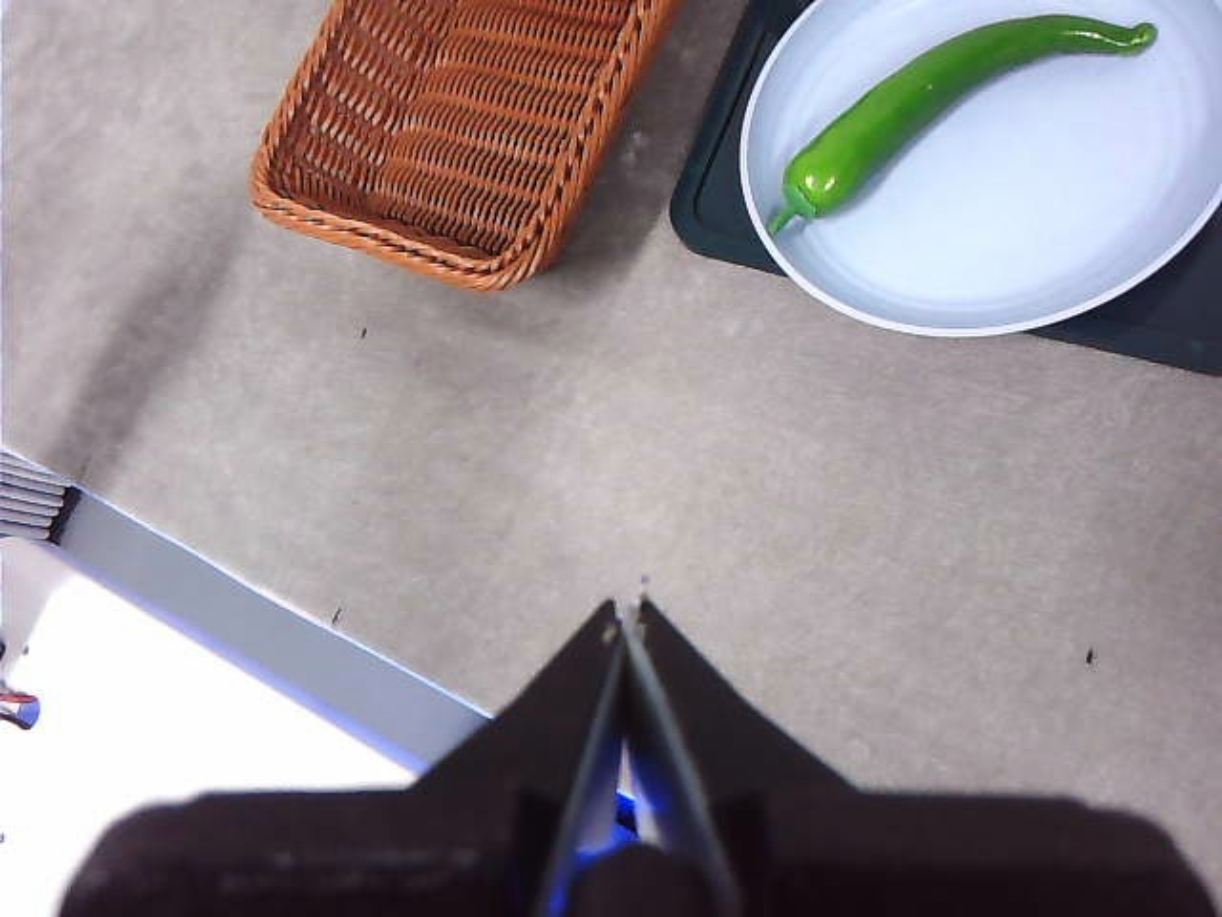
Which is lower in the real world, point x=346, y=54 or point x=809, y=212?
point x=809, y=212
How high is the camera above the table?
380 mm
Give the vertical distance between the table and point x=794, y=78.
22 mm
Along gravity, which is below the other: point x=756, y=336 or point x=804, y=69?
point x=756, y=336
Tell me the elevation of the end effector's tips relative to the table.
261 mm
